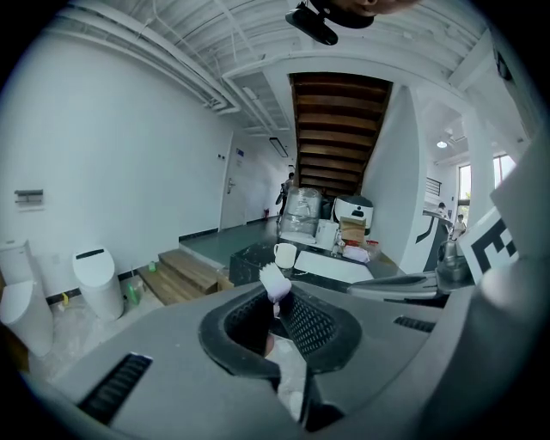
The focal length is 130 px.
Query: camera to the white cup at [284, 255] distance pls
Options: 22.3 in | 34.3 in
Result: 22.3 in
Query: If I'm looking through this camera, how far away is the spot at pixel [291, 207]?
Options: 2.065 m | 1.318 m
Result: 2.065 m
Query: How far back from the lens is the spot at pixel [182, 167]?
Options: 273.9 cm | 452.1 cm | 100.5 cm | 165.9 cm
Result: 165.9 cm
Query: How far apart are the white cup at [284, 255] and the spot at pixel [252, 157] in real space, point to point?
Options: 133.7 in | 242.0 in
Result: 133.7 in
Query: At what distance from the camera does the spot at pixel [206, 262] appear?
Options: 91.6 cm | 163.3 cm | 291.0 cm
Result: 163.3 cm
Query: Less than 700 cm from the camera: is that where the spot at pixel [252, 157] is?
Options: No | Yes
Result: Yes
